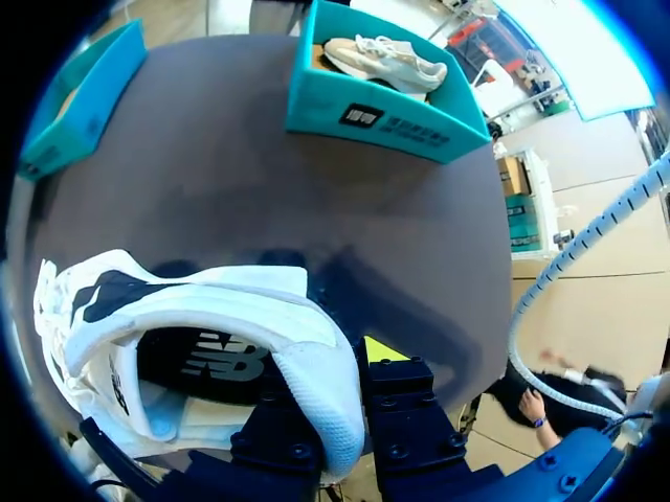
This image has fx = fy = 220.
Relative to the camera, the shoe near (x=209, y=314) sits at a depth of 6.8 centimeters.
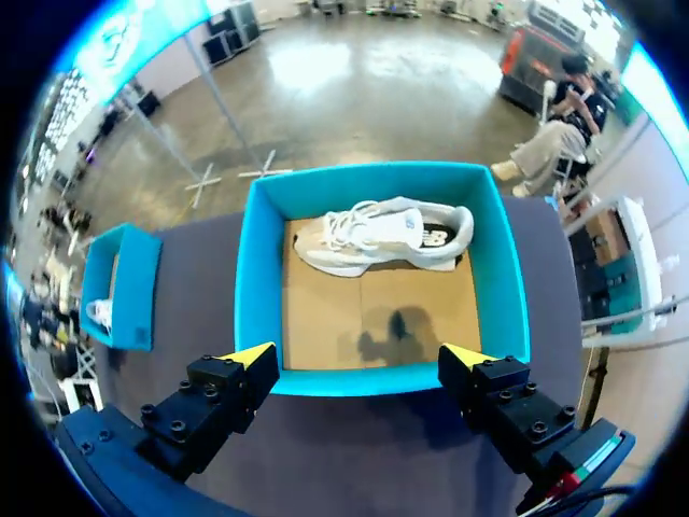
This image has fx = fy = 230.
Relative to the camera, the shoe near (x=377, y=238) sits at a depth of 31.2 centimeters.
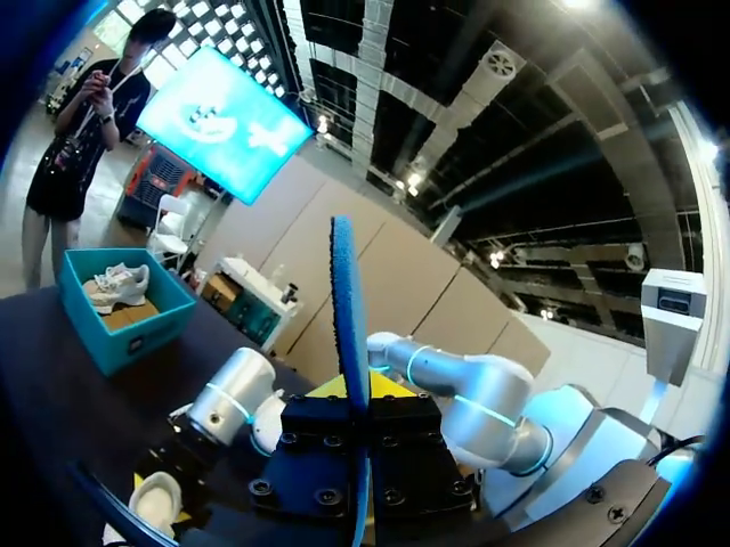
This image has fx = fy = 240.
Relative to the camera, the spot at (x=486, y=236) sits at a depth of 636.9 centimeters.
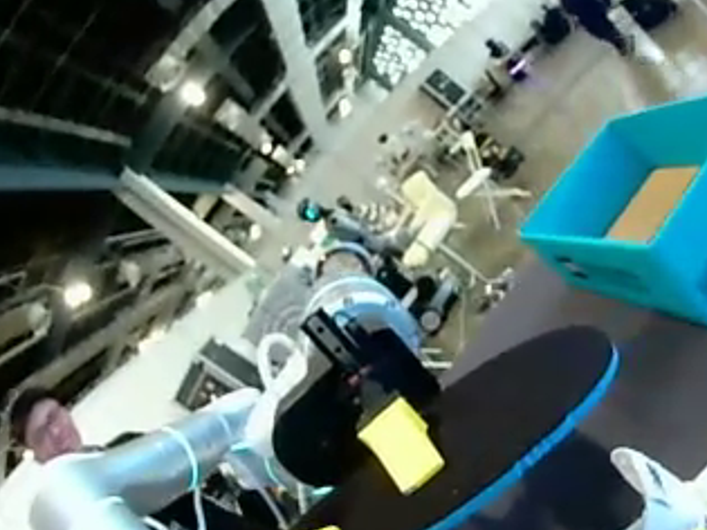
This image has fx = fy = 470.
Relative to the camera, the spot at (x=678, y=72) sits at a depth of 295.8 centimeters.
